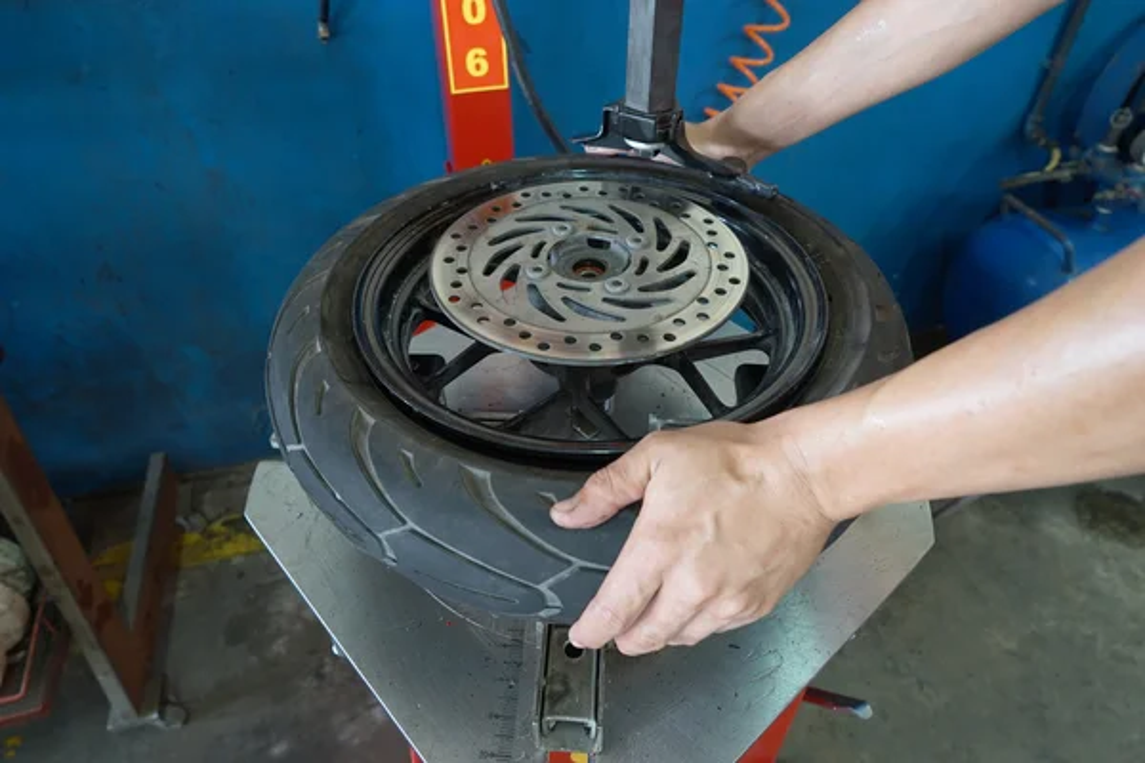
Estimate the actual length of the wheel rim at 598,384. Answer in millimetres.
449 millimetres
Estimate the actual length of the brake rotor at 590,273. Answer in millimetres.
306 millimetres
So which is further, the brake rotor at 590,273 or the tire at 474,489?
the brake rotor
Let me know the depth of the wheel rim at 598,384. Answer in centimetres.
114.1 centimetres
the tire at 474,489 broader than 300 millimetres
yes
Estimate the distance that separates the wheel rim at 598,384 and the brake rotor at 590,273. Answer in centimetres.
11.0 centimetres
